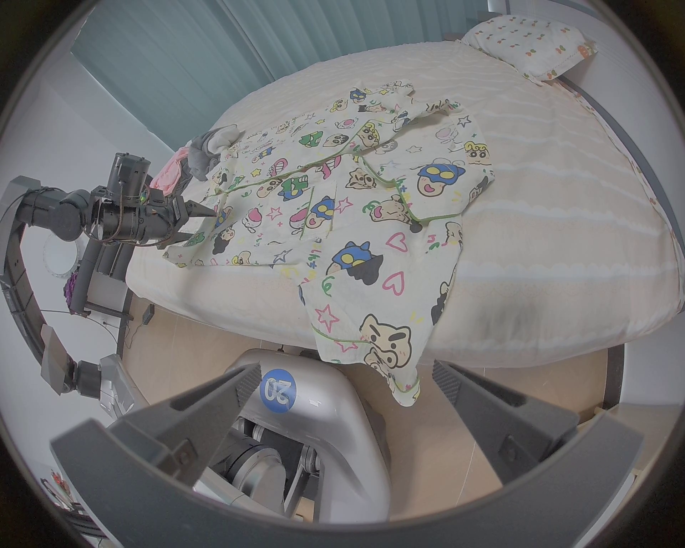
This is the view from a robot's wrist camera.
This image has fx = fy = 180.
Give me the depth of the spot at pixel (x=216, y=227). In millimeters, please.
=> That's 316 millimeters.
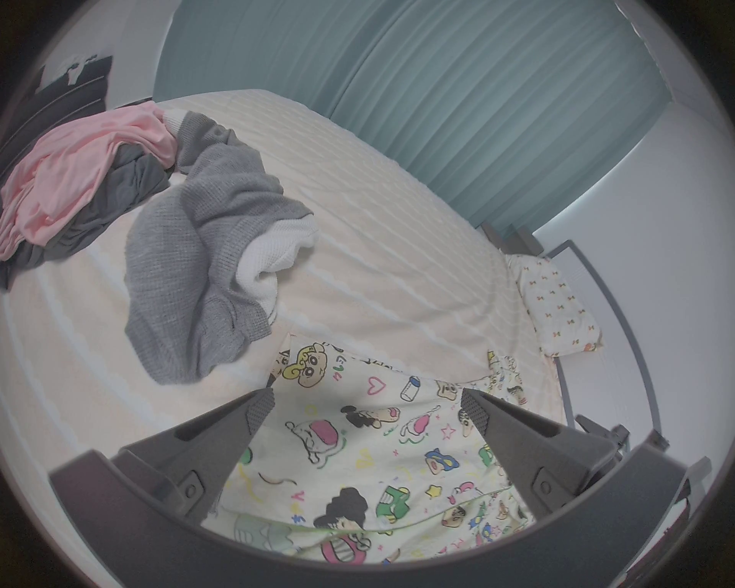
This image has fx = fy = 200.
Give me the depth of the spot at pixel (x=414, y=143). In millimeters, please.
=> That's 1012 millimeters.
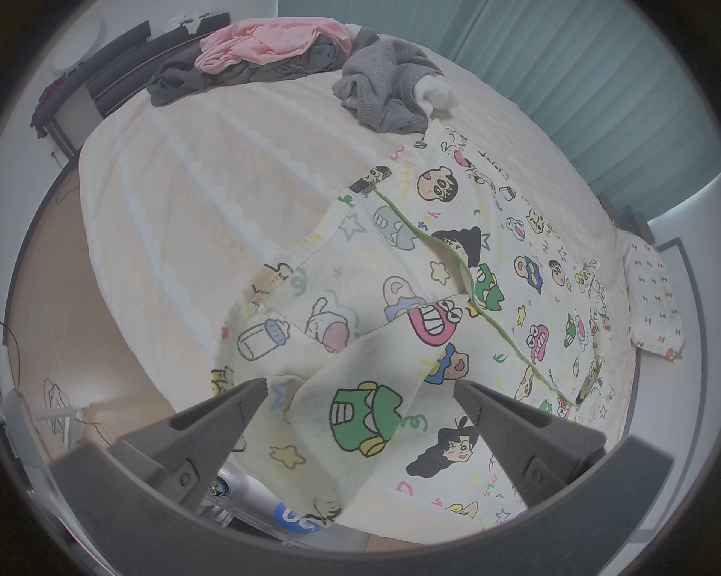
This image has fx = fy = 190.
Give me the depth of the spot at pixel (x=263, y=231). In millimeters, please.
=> That's 146 millimeters.
